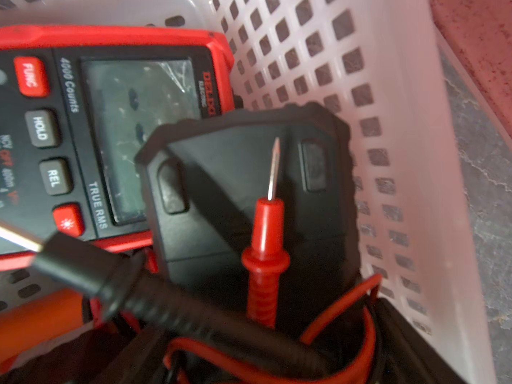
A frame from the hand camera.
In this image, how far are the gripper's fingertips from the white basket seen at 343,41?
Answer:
Roughly 9.4 centimetres
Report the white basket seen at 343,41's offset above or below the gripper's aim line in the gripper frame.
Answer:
8.9 centimetres up
